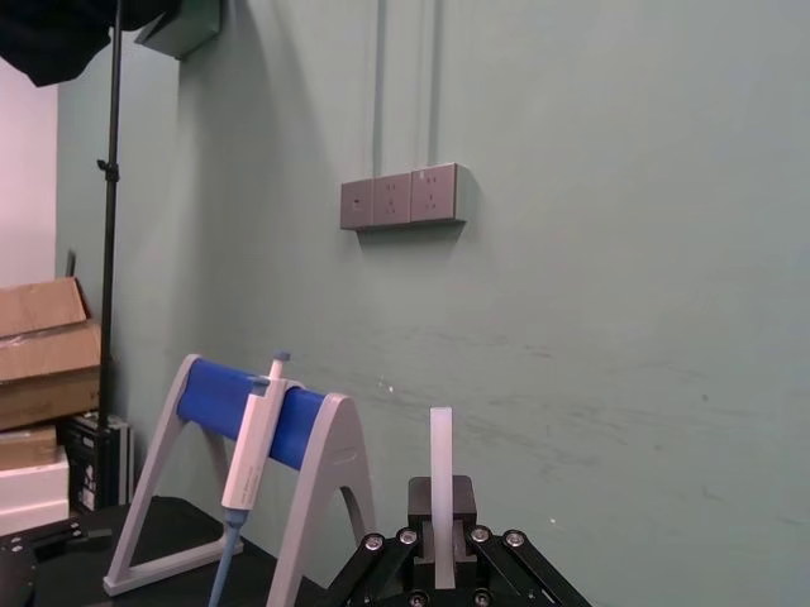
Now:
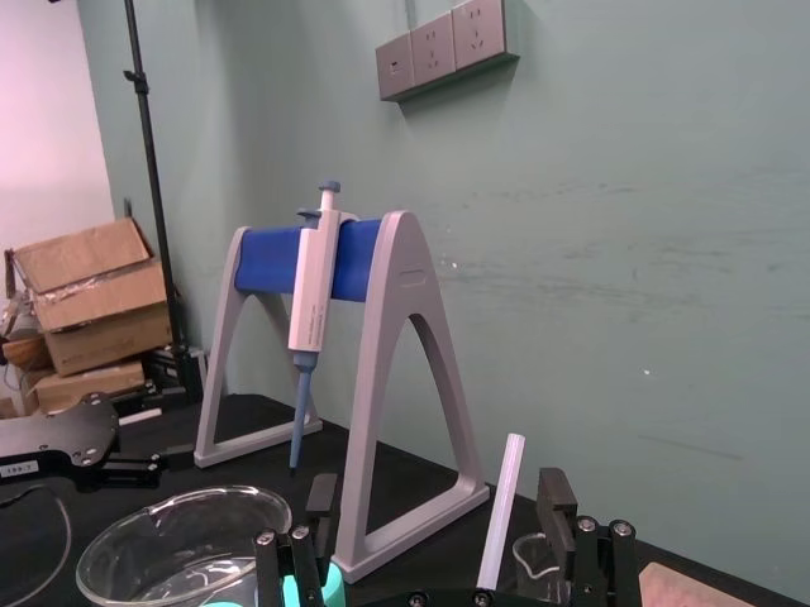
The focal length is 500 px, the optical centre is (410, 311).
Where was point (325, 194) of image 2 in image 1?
[276, 363]
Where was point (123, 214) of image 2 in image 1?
[65, 266]
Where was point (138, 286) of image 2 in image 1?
[69, 349]
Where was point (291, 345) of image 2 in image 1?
[225, 501]
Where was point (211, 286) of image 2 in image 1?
[148, 358]
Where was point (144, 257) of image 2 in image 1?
[81, 319]
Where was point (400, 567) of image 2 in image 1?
out of view
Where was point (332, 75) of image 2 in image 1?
[299, 192]
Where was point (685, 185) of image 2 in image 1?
[593, 362]
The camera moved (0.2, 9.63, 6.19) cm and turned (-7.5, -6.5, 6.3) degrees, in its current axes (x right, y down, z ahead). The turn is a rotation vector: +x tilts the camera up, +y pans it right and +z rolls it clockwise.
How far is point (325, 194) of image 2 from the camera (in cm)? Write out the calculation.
Match in image 1: (276, 363)
Lens distortion: small
Without the rotation = (276, 363) rotated by (7.5, 6.5, -6.3) degrees = (339, 308)
Disparity in y = 308 - 194 = 114 px
Pixels from centre = 308 - 311 = -3 px
Depth = (focal length · move down - pixels from centre · move ahead) / disparity = (500 · 9.63 - (-3) · 6.19) / 114 = (4815 - (-18.57)) / 114 = 4833.57 / 114 = 42.4 cm
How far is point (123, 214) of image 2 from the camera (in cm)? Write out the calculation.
Match in image 1: (65, 266)
Lens distortion: small
Without the rotation = (65, 266) rotated by (7.5, 6.5, -6.3) degrees = (132, 238)
Disparity in y = 238 - 214 = 24 px
Pixels from centre = 238 - 311 = -73 px
Depth = (focal length · move down - pixels from centre · move ahead) / disparity = (500 · 9.63 - (-73) · 6.19) / 24 = (4815 - (-451.87)) / 24 = 5266.87 / 24 = 219.5 cm
